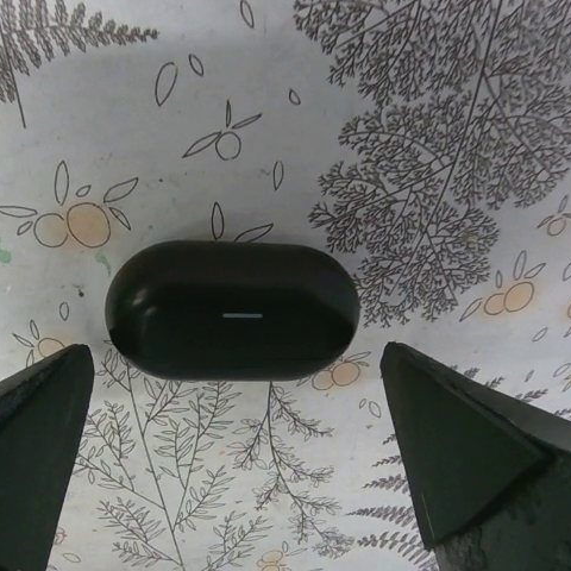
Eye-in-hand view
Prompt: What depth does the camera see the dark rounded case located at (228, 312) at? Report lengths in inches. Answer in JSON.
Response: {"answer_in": 5.1}

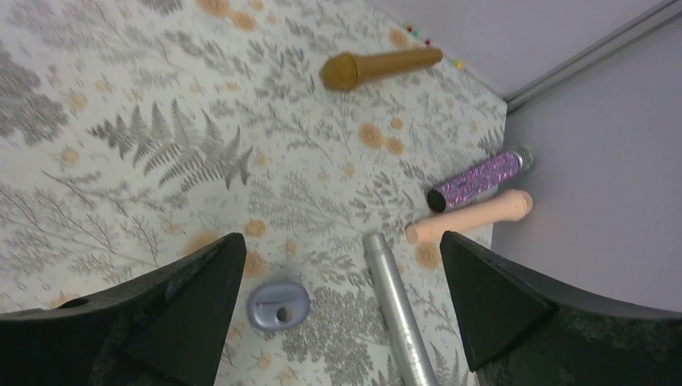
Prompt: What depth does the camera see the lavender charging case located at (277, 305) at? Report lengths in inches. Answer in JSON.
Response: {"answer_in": 13.4}

